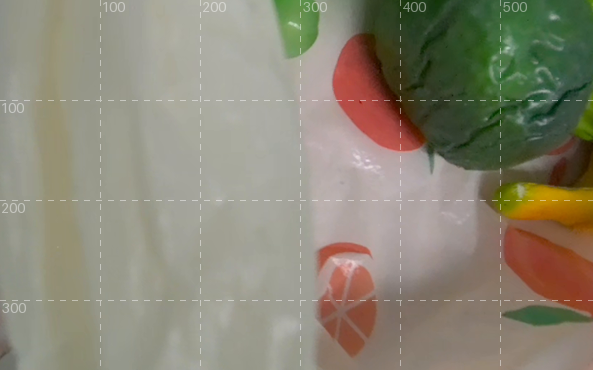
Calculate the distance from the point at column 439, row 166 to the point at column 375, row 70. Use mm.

36 millimetres

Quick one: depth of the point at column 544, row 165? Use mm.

203 millimetres

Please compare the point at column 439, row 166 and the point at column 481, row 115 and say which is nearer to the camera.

the point at column 481, row 115

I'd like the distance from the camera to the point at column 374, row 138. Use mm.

166 millimetres

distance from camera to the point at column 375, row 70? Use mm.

170 millimetres

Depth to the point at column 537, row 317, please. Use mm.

153 millimetres

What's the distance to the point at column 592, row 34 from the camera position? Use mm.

156 millimetres

